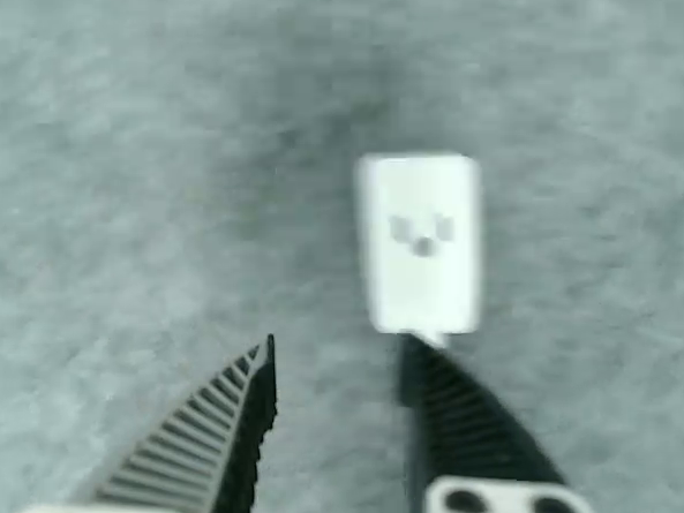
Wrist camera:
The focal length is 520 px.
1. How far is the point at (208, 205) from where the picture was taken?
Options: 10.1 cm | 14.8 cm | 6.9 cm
14.8 cm
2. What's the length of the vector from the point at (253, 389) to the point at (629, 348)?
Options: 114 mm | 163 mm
114 mm
